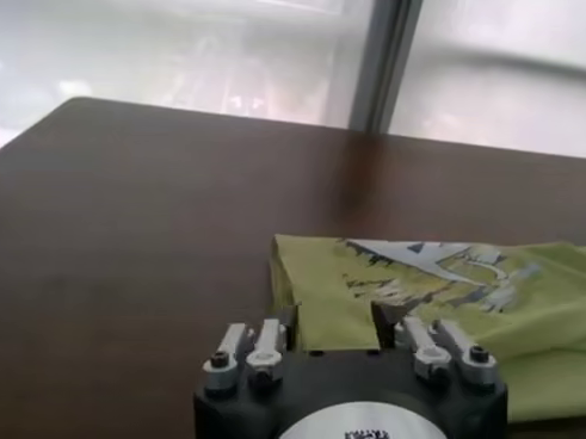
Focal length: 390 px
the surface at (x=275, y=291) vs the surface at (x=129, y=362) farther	surface at (x=275, y=291)
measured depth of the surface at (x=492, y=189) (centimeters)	57
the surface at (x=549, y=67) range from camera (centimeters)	85
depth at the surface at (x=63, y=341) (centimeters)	26
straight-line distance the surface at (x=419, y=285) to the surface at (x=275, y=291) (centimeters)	12
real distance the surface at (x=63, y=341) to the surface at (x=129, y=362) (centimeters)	5
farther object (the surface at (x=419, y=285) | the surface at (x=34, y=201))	surface at (x=34, y=201)
